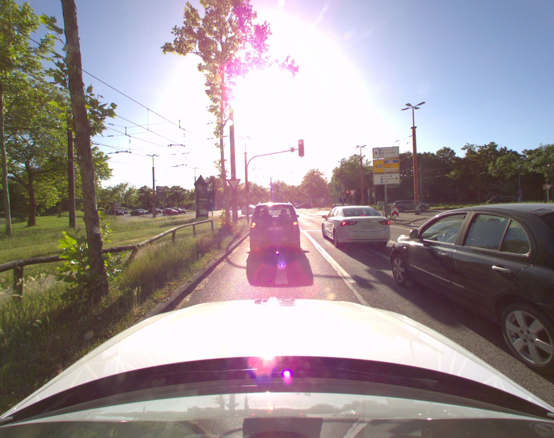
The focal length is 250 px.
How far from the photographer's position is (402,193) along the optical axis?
215 ft

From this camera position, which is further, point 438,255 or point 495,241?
point 438,255

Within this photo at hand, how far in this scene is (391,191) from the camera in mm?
71557

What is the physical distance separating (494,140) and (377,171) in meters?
60.4

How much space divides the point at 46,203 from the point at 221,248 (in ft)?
141

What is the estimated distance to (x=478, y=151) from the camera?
62.2m

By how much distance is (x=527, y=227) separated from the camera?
8.46 ft

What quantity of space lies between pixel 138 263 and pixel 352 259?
17.4ft

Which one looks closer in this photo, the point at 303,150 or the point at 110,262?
the point at 110,262

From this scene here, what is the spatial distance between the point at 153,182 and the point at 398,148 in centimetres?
4587

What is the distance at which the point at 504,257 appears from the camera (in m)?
2.69

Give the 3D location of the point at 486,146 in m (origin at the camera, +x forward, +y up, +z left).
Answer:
(63.40, 18.06, -52.36)

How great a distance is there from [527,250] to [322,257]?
5041 millimetres

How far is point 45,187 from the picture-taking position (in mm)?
31403

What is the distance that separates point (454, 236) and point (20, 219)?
50098mm

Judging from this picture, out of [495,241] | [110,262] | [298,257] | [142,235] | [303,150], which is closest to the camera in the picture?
[495,241]

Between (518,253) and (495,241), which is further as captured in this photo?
(495,241)

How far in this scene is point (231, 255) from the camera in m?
7.84

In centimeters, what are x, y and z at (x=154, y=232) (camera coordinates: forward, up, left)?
(1435, -76, 710)

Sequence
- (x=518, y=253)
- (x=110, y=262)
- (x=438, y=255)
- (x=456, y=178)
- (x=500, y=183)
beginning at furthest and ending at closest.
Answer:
(x=456, y=178) > (x=500, y=183) > (x=110, y=262) > (x=438, y=255) > (x=518, y=253)

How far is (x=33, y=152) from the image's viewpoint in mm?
22014

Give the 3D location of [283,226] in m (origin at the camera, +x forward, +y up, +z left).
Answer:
(8.14, -0.22, -0.20)

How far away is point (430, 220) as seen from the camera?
4.14 m
